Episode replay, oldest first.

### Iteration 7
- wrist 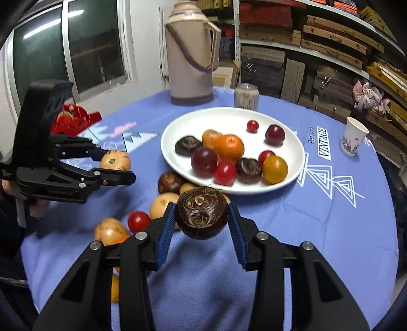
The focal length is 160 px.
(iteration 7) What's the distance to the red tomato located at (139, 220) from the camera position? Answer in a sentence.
The red tomato located at (139, 220) sits 160 mm from the camera.

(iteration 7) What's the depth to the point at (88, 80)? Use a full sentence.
The camera's distance to the point at (88, 80) comes out to 950 mm.


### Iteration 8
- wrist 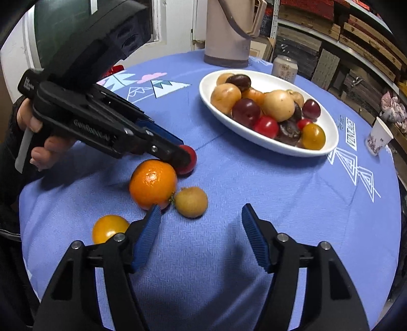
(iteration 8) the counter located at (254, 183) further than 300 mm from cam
no

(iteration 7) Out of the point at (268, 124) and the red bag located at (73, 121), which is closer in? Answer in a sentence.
Checking the point at (268, 124) against the red bag located at (73, 121), the one with less depth is the point at (268, 124).

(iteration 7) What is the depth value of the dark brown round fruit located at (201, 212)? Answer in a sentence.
Along the camera's viewing axis, the dark brown round fruit located at (201, 212) is 108 mm out.

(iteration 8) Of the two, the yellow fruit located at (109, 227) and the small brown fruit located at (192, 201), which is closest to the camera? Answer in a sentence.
When the yellow fruit located at (109, 227) and the small brown fruit located at (192, 201) are compared by distance to the camera, the closer is the yellow fruit.

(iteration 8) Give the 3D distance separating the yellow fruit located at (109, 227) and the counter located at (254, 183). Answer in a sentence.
The Euclidean distance from the yellow fruit located at (109, 227) to the counter located at (254, 183) measures 147 mm.

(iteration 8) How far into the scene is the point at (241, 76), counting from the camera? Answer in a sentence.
Measured from the camera, the point at (241, 76) is 193 mm away.

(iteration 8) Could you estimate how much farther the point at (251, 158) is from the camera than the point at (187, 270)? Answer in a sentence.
The point at (251, 158) sits deeper in the scene than the point at (187, 270), by 76 mm.

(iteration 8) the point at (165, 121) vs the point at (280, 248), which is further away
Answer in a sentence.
In terms of distance to the camera, between the point at (165, 121) and the point at (280, 248) the larger belongs to the point at (165, 121).

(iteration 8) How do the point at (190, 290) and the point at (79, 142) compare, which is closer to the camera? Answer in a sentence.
Comparing the point at (190, 290) with the point at (79, 142), the nearer to the camera is the point at (190, 290).

